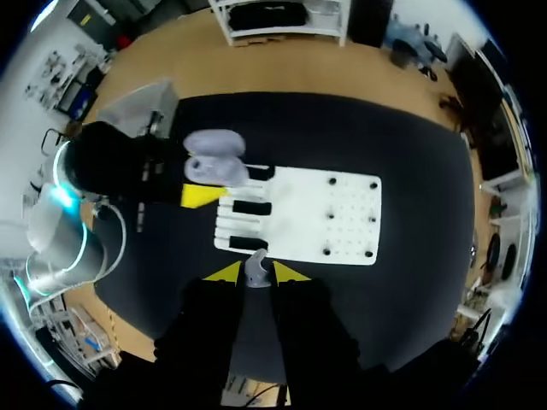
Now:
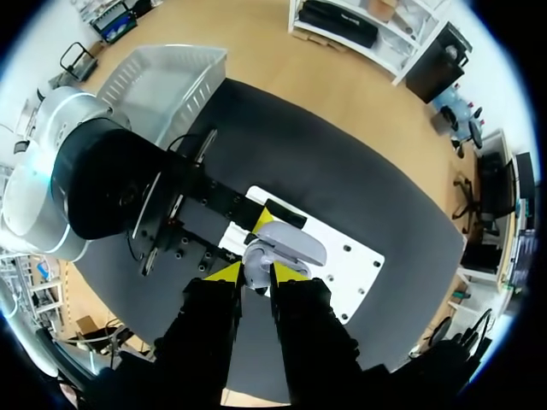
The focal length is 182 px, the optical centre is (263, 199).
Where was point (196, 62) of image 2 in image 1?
[150, 98]
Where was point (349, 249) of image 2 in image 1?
[334, 181]
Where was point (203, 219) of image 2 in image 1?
[197, 209]
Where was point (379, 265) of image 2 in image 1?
[377, 185]
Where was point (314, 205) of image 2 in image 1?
[282, 157]
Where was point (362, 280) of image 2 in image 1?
[367, 207]
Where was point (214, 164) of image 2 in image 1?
hidden
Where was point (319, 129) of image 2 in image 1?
[263, 99]
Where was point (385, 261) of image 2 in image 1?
[381, 180]
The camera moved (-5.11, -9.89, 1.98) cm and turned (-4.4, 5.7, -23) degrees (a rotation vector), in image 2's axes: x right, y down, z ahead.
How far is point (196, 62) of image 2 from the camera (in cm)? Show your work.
Same point in image 1: (150, 98)
Lens distortion: too large to triangulate
Depth: about 30.5 cm
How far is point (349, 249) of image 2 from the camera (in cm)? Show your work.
Same point in image 1: (334, 181)
Lens distortion: too large to triangulate
Depth: about 28.6 cm
